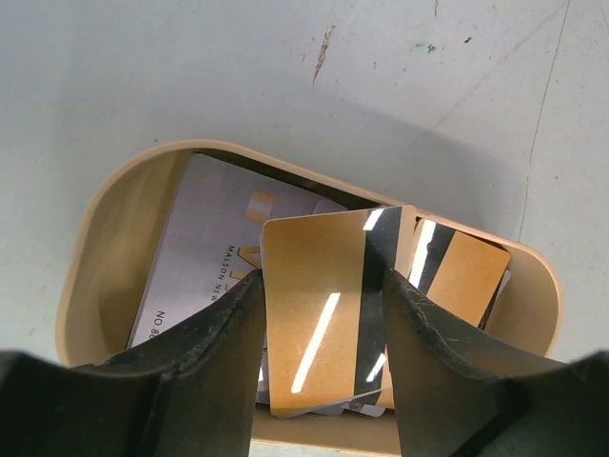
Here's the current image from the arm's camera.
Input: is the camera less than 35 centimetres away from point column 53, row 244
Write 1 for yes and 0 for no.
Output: 1
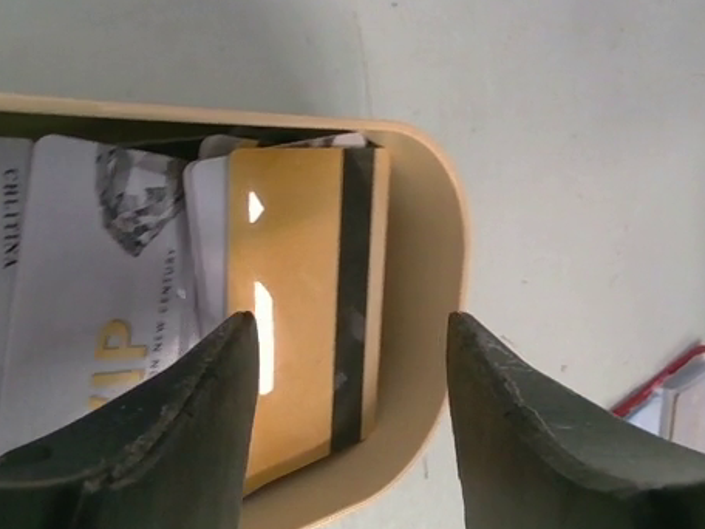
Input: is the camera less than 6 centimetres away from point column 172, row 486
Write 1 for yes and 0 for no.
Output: 0
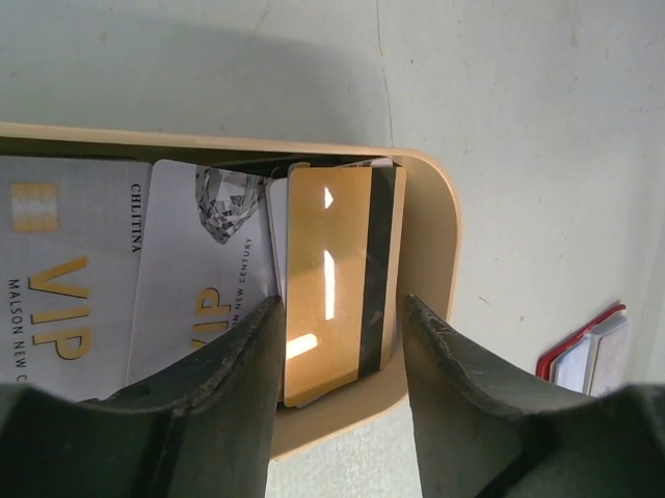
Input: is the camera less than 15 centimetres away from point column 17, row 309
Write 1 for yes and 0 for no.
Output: 1
